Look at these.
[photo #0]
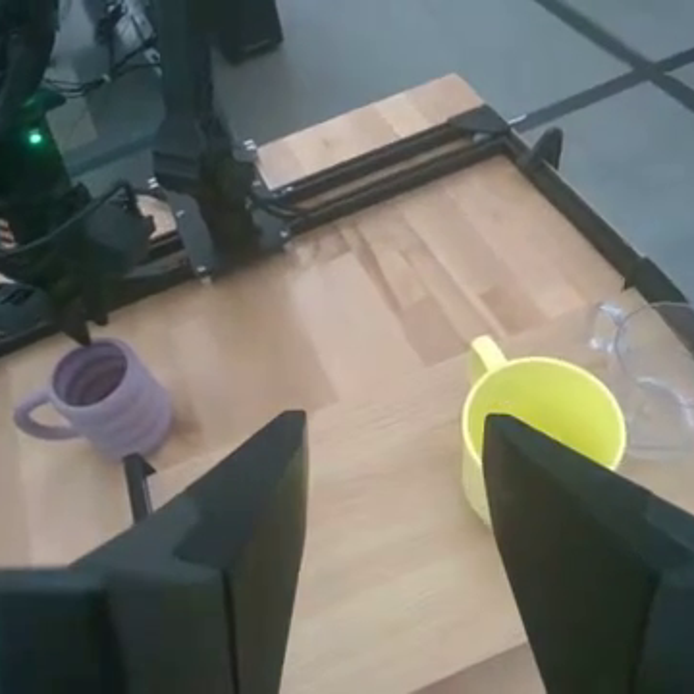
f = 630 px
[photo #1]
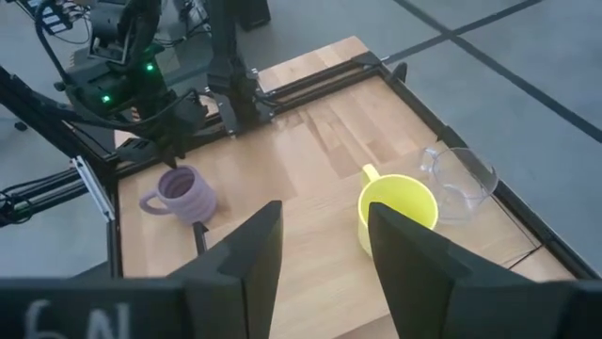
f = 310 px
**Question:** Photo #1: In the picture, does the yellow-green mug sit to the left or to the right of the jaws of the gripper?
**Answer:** right

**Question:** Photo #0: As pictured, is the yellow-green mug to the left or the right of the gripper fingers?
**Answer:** right

